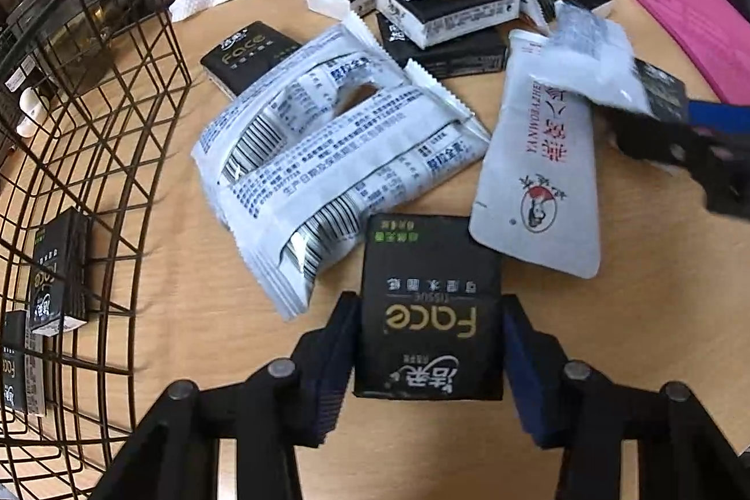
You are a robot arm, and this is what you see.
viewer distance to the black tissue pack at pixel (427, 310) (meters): 0.106
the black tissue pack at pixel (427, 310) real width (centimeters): 4.5
